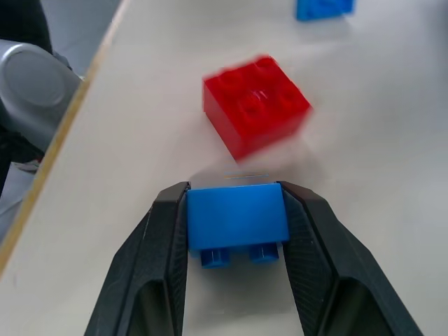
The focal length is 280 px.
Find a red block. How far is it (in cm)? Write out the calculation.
Position in the image: (255, 105)
Opposite edges: (237, 67), (274, 142)
Size in the image = sqrt((274 - 237)**2 + (142 - 67)**2) = 84 px
True size ~ 3.4 cm
Depth = focal length * true size / size in the image = 280 * 3.4 / 84 = 11.3 cm
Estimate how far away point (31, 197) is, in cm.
11.1
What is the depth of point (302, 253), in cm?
7.4
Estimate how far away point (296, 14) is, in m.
0.163
